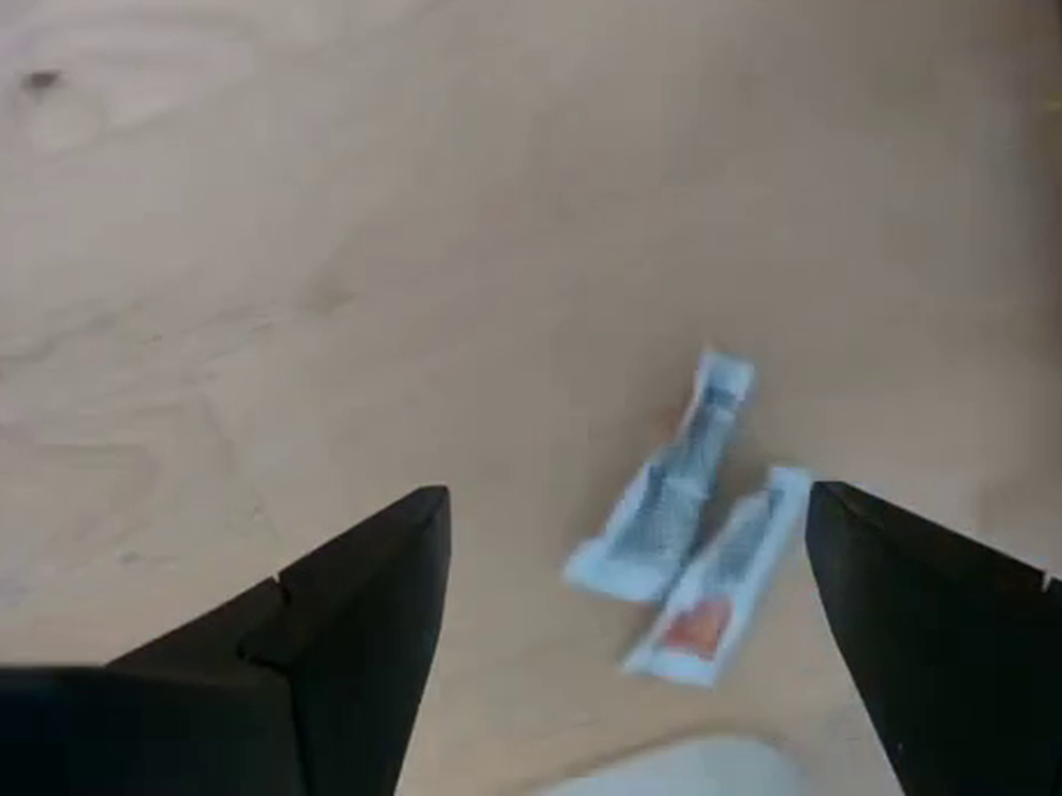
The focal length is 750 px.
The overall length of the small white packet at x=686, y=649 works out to 0.064 m.
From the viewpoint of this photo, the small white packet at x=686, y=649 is 0.190 m away.
